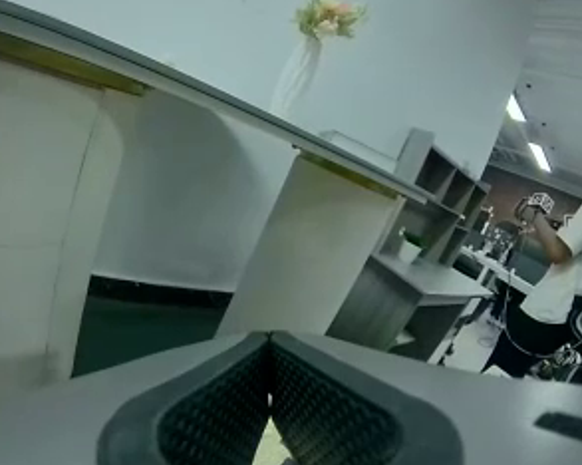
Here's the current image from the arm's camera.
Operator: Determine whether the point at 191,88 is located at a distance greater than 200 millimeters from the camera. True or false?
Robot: true
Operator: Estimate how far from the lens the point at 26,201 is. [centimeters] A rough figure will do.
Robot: around 29 centimeters
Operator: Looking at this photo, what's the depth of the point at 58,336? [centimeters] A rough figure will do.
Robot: around 46 centimeters
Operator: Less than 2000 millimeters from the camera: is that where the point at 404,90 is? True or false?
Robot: true
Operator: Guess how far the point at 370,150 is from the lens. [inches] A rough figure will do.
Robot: around 25 inches
